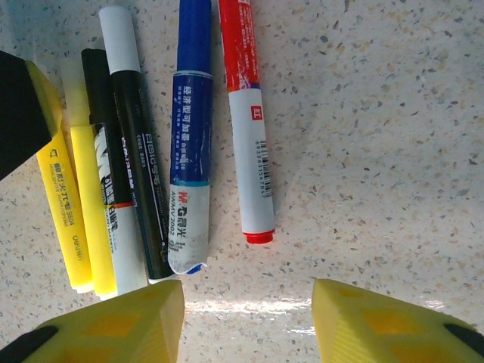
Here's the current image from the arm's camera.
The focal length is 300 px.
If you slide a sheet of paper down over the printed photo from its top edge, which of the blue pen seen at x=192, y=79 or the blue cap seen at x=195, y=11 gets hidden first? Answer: The blue cap.
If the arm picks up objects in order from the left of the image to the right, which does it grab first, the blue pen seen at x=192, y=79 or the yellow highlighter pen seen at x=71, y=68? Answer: The yellow highlighter pen.
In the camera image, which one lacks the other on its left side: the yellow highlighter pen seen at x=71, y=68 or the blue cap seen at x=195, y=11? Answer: The yellow highlighter pen.
